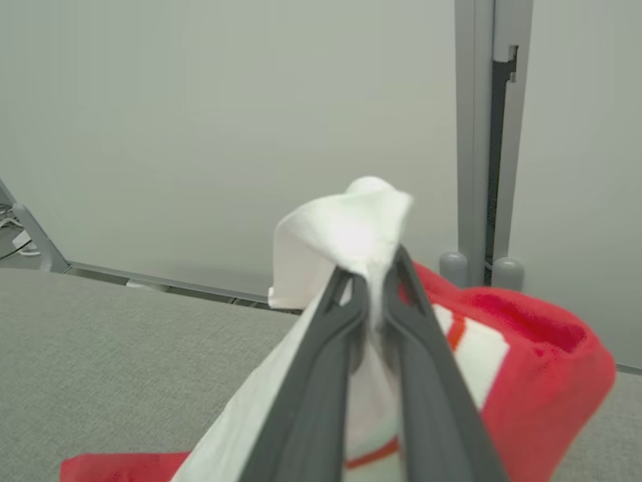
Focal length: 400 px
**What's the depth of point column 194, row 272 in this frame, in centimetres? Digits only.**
78.6

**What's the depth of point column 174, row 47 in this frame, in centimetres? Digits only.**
50.7

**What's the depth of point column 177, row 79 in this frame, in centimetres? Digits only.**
53.4

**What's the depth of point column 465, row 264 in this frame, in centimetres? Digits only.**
51.0

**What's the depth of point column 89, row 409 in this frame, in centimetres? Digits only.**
31.2

